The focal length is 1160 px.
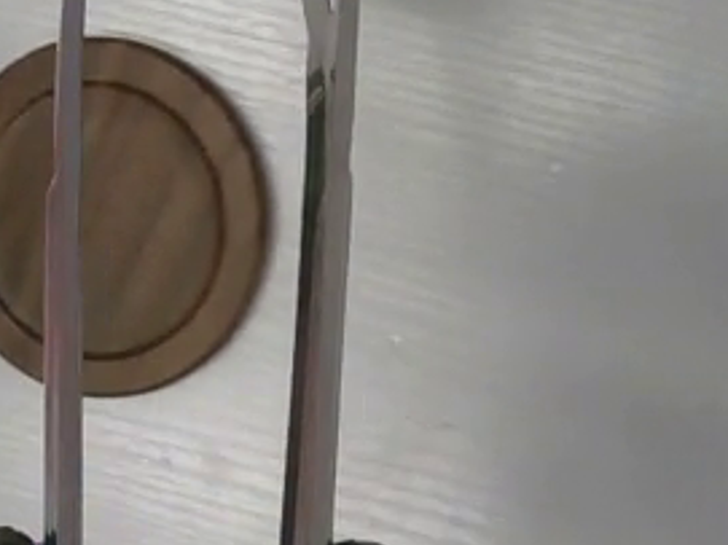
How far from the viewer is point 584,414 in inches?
10.88

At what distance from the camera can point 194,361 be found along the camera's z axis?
28.7 cm

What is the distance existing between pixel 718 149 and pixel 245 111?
0.349 feet

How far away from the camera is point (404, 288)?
28.1 cm

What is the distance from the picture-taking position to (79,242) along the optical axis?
28.9cm

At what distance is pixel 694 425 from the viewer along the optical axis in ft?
0.893

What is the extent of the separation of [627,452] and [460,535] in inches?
1.73

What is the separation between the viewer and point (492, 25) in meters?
0.273

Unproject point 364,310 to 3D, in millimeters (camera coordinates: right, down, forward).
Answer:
(-1, 10, 283)

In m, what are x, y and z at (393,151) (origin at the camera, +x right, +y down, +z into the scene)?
(0.006, -0.027, 0.279)

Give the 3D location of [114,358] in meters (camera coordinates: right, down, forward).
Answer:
(-0.064, 0.022, 0.290)

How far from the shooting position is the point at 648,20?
267 mm

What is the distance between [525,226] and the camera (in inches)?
10.85

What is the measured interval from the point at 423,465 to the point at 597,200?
0.243ft

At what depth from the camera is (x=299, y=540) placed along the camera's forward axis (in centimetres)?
29.1

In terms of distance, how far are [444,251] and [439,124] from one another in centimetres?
2.9
